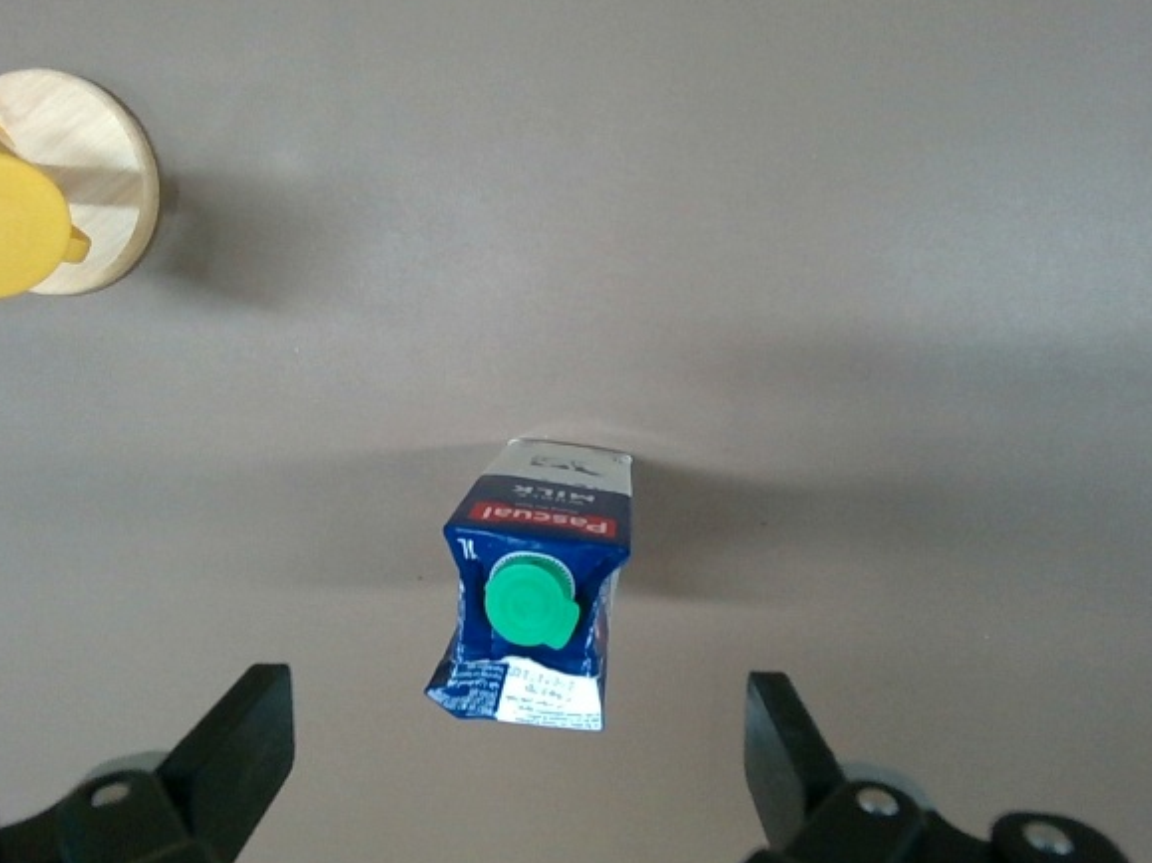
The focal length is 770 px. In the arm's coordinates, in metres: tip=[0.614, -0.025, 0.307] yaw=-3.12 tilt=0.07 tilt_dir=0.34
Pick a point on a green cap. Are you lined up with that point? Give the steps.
Green cap: pixel (530, 603)
Going straight down, the gripper lands at: (563, 553)
Error right in the image: about -0.011 m
Error up in the image: about -0.016 m
Image right, in the arm's axes = (cos(yaw), sin(yaw)) = (cos(-3.12), sin(-3.12)) = (-1.000, -0.022)
Image up, in the arm's axes = (-sin(yaw), cos(yaw)) = (0.022, -1.000)
Move = error right * image right + error up * image up = -0.011 * (-1.000, -0.022) + (-0.016) * (0.022, -1.000) = (0.011, 0.016) m
Target = tip + move = (0.614, -0.025) + (0.011, 0.016) = (0.625, -0.009) m
Distance to move = sqrt(0.011^2 + 0.016^2) = 0.019 m
Lined up (within 0.02 m)? 0.019 < 0.02, so yes
